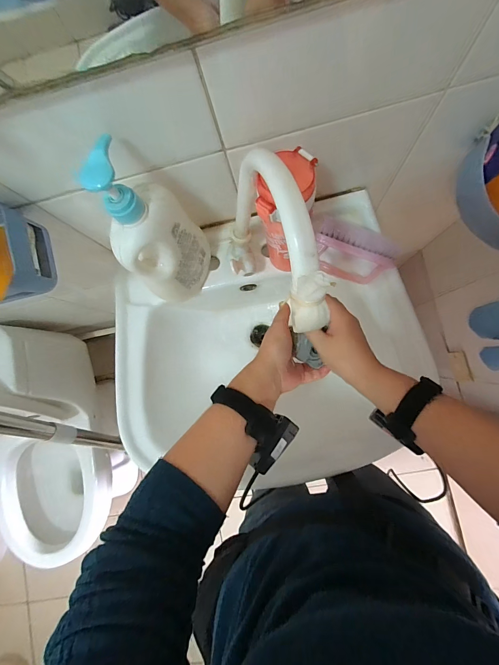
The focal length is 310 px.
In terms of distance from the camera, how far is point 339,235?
18.05 inches

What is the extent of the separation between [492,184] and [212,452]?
46.6 cm

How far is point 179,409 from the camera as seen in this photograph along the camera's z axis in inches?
23.04

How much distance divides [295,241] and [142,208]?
194 millimetres

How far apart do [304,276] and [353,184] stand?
0.36 m

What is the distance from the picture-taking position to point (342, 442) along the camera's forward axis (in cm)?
51.5

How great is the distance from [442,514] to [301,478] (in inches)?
9.06

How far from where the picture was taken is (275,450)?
13.94 inches

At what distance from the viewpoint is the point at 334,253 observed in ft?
1.67

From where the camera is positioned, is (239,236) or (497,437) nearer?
(497,437)

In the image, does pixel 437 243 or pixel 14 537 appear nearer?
pixel 437 243

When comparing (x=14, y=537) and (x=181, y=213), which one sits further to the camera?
(x=14, y=537)

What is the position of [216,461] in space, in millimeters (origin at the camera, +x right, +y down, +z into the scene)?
(-30, 118, 279)

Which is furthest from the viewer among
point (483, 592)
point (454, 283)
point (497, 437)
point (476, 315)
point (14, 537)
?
point (14, 537)

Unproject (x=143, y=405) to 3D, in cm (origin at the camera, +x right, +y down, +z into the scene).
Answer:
(-18.3, 12.5, 52.5)

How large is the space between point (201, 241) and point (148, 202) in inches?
5.19

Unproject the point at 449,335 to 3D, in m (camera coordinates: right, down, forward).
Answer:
(0.592, 0.009, 0.905)

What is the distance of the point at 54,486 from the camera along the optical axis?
1.13 m

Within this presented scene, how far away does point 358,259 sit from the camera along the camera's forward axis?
50.2cm

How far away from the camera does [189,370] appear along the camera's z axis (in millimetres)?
610

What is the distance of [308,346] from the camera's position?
0.41 m

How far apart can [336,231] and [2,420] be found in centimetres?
50.5

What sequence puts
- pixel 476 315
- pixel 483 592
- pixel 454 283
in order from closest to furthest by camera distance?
pixel 483 592 → pixel 476 315 → pixel 454 283
